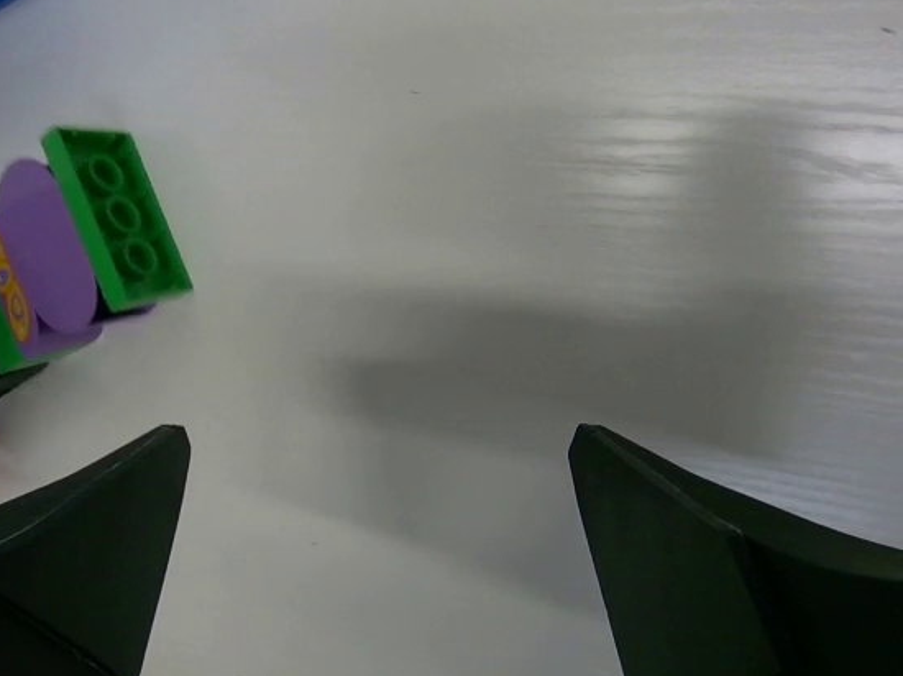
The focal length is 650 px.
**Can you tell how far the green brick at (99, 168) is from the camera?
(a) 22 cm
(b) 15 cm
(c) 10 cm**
a

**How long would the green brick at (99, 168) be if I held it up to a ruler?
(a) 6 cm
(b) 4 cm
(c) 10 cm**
a

